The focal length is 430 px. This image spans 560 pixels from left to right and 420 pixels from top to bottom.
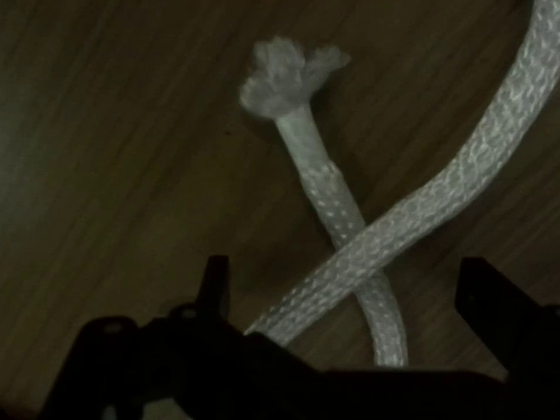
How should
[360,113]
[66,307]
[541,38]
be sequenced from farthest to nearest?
[66,307] → [360,113] → [541,38]

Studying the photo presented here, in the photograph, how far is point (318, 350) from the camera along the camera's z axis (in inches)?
7.35

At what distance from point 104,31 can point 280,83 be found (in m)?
0.064

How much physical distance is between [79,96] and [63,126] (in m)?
0.013

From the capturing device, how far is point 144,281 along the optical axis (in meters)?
0.174

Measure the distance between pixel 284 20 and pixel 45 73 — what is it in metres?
0.086

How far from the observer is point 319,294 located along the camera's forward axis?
154 millimetres

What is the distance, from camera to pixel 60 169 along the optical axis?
0.521 feet

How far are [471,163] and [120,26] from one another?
0.126 metres

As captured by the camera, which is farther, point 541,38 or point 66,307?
point 66,307

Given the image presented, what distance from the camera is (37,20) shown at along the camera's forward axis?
144 millimetres

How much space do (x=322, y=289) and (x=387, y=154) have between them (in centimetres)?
5.5

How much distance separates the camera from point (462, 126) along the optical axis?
159 millimetres

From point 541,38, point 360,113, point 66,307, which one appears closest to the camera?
point 541,38

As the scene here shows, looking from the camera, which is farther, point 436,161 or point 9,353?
point 9,353

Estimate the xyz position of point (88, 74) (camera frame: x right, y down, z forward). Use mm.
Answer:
(-68, -48, 149)

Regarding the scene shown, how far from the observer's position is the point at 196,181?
6.36 inches

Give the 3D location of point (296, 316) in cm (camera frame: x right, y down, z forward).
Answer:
(0.6, 3.9, 15.6)

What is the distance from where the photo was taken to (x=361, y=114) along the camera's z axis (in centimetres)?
15.6

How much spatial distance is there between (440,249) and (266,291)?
72 millimetres

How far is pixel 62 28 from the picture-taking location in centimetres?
14.5

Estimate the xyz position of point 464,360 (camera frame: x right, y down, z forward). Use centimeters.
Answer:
(8.1, 6.7, 19.1)
